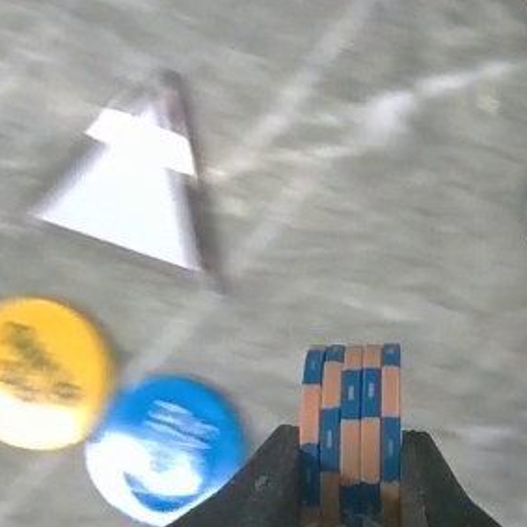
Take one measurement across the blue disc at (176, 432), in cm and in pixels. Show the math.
Physical size ≈ 5.1 cm
Edge pixels: (108, 501), (216, 393)
Size in the image = √((216 − 108)² + (501 − 393)²) = 153 px
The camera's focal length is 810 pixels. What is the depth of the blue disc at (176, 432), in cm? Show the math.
Distance from the camera = focal length × physical size / size in the image = 810 × 5.1 / 153 = 27.0 cm
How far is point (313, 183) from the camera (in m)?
0.254
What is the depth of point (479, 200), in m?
0.249
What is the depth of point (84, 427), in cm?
26.3
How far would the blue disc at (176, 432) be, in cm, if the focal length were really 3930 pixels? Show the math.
Distance from the camera = focal length × physical size / size in the image = 3930 × 5.1 / 153 = 131.0 cm
